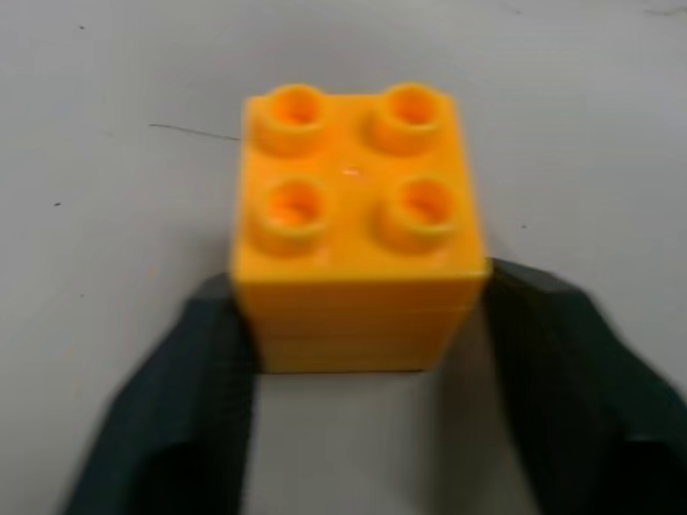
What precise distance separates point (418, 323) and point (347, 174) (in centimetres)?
2.6

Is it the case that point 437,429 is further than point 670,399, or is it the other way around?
point 437,429

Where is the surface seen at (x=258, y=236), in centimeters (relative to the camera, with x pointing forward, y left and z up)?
(7.1, 1.2, 0.3)

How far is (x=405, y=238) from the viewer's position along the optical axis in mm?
71

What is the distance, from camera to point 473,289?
7.3cm

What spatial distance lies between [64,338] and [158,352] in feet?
0.113

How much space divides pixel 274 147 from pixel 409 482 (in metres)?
0.057

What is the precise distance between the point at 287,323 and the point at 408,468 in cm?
3.1

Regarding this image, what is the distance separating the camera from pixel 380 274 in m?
0.071

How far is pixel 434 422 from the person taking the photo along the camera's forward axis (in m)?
0.089

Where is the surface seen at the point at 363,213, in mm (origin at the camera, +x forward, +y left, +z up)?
(75, -3, 6)

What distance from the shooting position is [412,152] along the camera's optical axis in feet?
0.263

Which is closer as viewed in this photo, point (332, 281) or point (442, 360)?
point (332, 281)

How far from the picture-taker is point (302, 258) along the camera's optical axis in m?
0.071

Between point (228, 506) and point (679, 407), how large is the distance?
58 millimetres

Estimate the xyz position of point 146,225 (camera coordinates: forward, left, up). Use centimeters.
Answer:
(10.7, 4.1, 0.7)

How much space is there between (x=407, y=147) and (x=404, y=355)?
3.6cm

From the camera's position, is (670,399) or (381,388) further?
(381,388)

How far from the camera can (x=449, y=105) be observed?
84 mm

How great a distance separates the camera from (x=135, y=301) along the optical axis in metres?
0.098

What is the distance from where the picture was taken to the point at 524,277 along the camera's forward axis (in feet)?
0.292
